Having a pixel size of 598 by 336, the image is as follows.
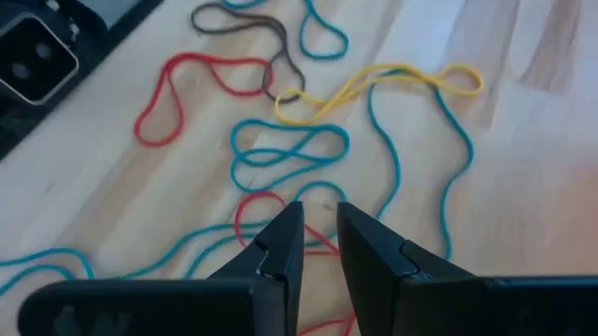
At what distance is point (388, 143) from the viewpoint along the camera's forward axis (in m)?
0.191

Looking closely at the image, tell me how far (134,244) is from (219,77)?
0.123 m

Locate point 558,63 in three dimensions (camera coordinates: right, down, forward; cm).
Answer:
(18.9, -7.5, 21.9)

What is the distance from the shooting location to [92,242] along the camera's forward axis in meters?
0.168

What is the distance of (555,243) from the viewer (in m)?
0.162

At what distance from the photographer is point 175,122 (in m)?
0.202

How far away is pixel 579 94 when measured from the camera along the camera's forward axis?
0.675 feet

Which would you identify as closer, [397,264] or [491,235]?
[397,264]

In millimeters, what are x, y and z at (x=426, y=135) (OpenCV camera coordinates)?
(82, -19, 194)

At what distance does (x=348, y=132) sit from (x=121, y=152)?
0.145 m

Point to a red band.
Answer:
[252, 210]

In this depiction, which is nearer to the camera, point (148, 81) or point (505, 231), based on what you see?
point (505, 231)

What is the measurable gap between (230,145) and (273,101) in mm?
43

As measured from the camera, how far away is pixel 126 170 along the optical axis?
0.187m

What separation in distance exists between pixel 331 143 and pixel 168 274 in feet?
0.390

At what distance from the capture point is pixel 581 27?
0.769 feet

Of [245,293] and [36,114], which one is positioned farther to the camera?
[36,114]

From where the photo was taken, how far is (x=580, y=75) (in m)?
0.213
